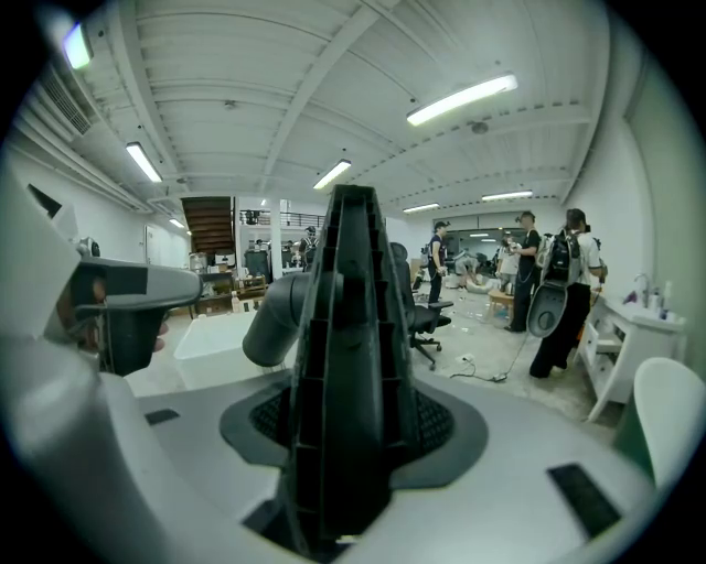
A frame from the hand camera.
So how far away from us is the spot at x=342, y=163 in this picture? ~7.6 ft
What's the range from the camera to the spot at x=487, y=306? ~10.0 ft
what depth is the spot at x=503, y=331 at ~6.3 ft
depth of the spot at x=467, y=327 ~7.2 ft
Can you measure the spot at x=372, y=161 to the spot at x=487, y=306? ~12.5 ft
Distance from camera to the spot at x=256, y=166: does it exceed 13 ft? No
